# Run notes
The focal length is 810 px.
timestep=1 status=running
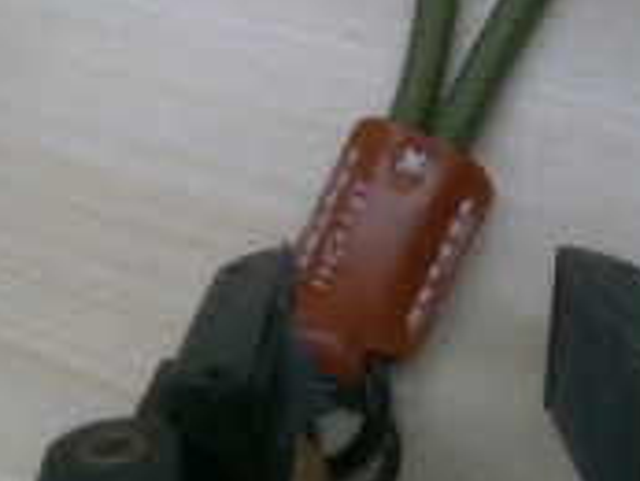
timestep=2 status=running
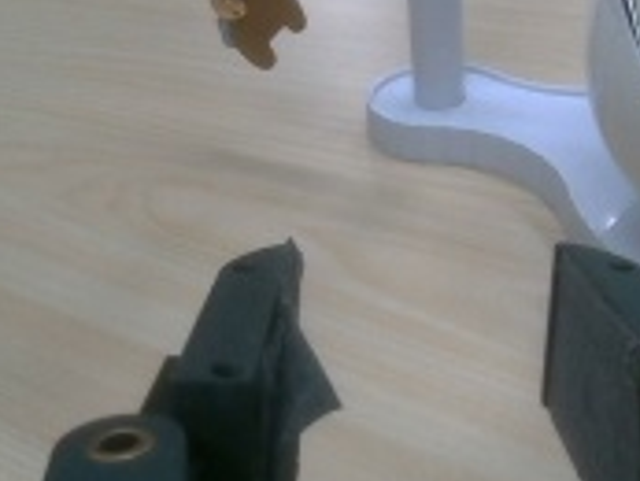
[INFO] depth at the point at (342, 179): 300mm
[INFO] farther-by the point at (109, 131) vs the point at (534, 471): 172mm
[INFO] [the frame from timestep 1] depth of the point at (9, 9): 158mm
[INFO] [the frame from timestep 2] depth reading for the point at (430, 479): 188mm
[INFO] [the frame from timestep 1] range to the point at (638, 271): 90mm
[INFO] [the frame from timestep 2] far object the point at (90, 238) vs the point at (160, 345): the point at (90, 238)
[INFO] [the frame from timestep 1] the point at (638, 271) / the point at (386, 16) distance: 72mm
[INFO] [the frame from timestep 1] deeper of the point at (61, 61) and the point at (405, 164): the point at (61, 61)
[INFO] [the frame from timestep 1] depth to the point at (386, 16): 142mm
